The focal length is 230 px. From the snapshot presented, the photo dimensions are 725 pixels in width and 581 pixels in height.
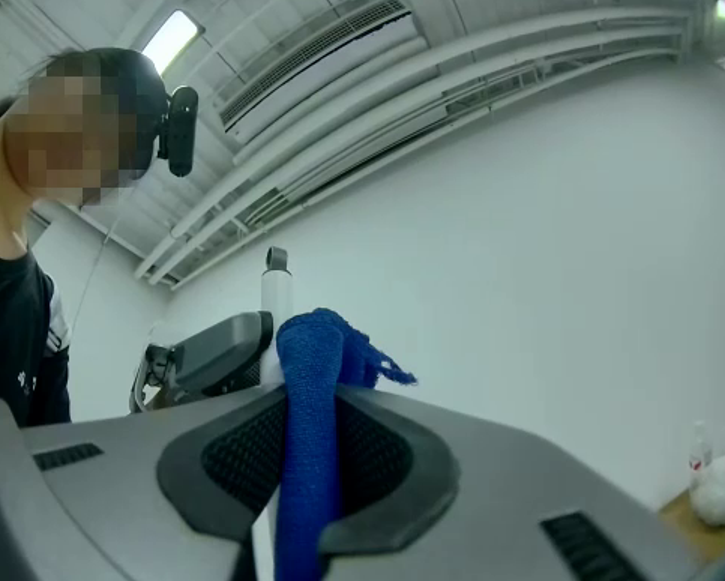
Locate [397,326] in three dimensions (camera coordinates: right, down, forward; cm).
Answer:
(13.8, 14.2, 90.4)

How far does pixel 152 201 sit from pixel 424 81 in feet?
7.879

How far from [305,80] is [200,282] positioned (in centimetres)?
195.8

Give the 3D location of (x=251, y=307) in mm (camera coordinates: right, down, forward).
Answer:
(-722, 117, 1362)

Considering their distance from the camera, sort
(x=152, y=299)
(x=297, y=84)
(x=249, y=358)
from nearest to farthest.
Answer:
(x=249, y=358), (x=297, y=84), (x=152, y=299)

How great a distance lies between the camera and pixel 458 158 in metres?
1.169

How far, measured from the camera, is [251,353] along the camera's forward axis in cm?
11.5

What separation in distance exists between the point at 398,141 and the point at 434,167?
0.341 metres

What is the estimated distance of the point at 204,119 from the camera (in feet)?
3.566

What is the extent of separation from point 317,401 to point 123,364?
2.615 metres

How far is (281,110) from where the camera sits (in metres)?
1.076

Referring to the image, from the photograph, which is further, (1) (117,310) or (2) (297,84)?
(1) (117,310)

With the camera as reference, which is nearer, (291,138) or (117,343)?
(291,138)

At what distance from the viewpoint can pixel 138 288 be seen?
1710 mm

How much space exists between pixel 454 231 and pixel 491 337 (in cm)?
48.4

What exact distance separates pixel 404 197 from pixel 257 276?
1.105 metres

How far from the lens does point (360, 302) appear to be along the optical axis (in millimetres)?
1027

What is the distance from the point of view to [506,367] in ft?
2.211

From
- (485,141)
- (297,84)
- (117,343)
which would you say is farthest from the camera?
(117,343)

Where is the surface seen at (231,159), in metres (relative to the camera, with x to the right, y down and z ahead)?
(-0.978, -1.017, 1.390)

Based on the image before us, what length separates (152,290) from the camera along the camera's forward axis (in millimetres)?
1858

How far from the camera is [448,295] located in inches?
34.50

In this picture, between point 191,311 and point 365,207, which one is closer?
point 365,207
